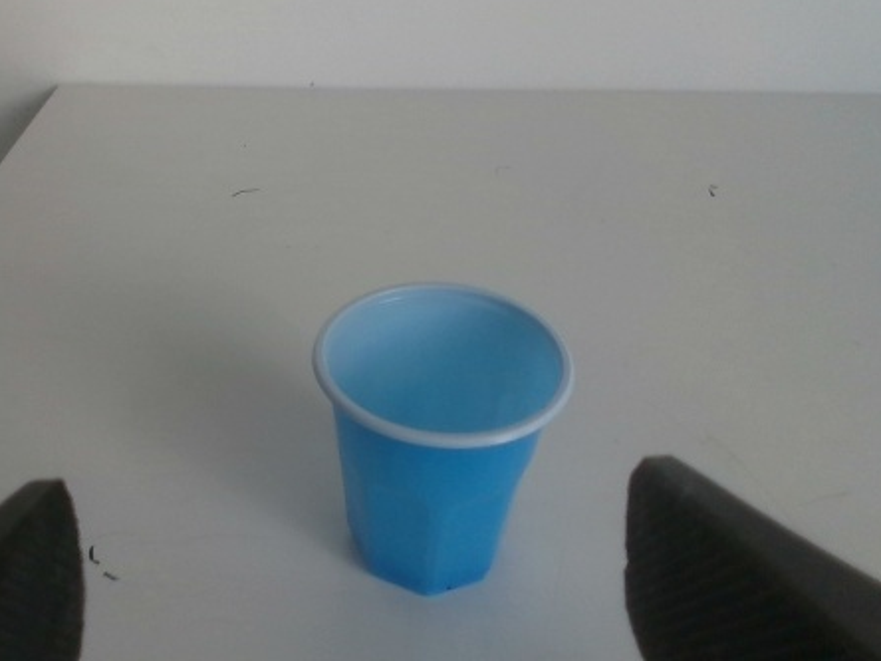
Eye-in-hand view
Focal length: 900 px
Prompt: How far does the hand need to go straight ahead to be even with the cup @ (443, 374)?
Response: 0.18 meters

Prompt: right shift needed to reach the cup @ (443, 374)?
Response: Yes

